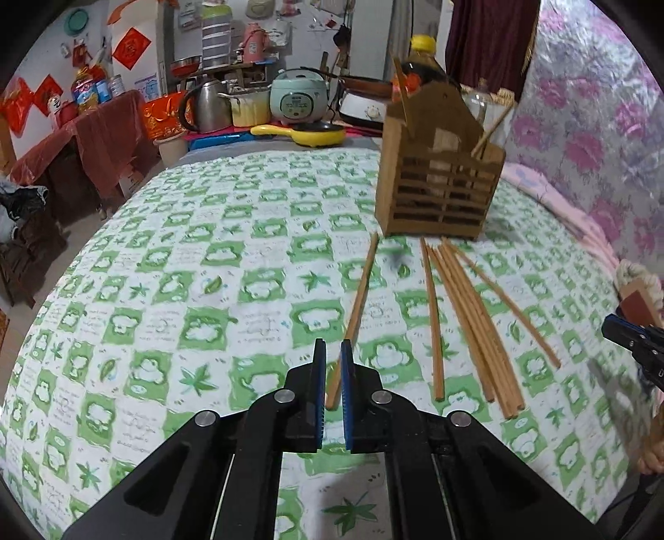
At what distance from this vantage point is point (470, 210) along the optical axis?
28.5 centimetres

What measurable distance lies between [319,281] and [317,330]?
55mm

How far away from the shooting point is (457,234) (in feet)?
1.007

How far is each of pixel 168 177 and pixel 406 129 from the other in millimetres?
516

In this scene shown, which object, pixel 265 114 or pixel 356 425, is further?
pixel 265 114

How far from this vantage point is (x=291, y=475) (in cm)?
11.7

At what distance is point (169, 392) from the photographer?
143mm

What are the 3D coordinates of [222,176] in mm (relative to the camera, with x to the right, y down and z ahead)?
(-215, -206, 430)

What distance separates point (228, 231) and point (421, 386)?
0.864 feet

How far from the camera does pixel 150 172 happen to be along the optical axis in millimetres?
1555

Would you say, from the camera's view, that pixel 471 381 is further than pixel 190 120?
No

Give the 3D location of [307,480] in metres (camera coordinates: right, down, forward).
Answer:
(-0.015, 0.115, 0.115)

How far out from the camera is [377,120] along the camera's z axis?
2.486 ft

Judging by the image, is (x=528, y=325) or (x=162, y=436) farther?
(x=528, y=325)

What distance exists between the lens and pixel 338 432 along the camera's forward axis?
0.141 metres

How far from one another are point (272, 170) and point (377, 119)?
54.4 centimetres

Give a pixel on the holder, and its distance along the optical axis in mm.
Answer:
(440, 195), 269 mm

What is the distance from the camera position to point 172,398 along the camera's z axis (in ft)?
0.461
